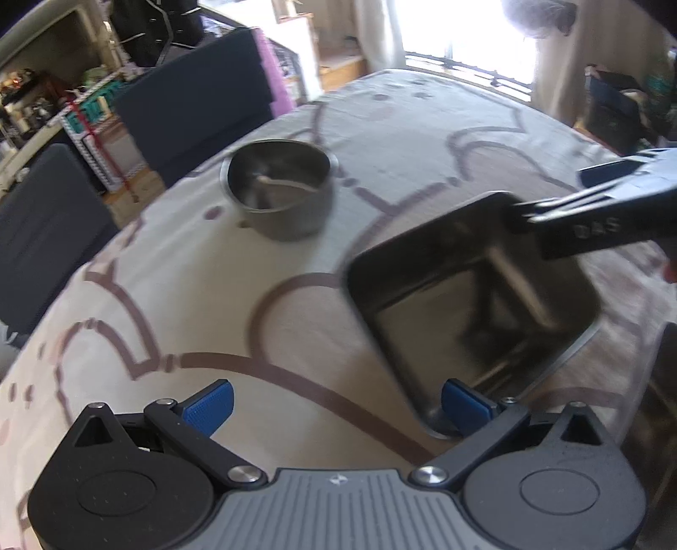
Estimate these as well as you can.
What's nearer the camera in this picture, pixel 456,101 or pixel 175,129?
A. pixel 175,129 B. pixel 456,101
B
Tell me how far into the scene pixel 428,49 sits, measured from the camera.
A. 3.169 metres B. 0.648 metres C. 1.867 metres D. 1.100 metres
C
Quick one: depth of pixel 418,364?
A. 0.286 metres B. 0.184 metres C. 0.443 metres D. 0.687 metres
B
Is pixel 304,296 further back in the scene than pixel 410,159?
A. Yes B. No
B
